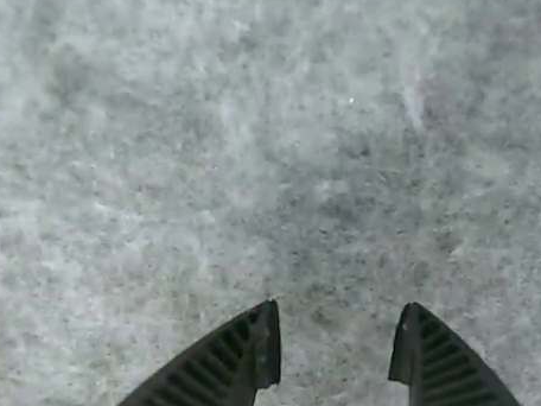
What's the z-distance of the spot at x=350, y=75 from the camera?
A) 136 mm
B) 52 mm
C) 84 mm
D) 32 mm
A
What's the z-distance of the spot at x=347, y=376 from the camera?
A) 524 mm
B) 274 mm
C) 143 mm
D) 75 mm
C
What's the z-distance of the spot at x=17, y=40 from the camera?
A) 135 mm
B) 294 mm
A
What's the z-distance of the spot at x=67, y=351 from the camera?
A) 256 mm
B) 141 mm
B
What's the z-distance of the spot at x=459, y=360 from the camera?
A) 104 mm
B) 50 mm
A
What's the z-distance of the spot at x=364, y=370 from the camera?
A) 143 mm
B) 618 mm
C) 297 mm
A
